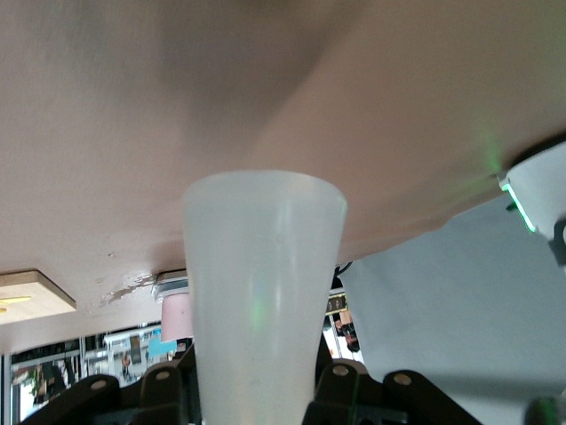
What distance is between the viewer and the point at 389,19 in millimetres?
175

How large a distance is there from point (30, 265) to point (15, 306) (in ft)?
0.605

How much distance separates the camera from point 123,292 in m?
0.760

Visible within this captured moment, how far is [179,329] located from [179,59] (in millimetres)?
566

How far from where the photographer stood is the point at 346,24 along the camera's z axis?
173mm

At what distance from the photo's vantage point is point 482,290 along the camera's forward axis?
1.375 metres

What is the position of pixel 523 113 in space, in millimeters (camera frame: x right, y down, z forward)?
(232, -96, 327)

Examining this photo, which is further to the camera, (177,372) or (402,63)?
(402,63)

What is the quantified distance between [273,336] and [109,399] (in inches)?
2.27

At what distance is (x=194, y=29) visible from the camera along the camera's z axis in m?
0.156

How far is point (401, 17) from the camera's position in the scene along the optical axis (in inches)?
6.92

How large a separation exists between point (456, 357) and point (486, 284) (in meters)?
0.396

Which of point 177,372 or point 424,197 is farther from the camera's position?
point 424,197

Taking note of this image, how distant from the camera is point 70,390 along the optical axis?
0.346ft

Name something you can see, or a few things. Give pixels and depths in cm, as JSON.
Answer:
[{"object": "cup", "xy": [177, 317], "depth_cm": 64.7}, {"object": "whitish bottle", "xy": [264, 284], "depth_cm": 13.4}]

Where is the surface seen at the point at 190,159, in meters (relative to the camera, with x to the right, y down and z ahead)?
(-0.072, -0.041, 0.269)

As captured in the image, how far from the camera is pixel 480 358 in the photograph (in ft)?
4.613
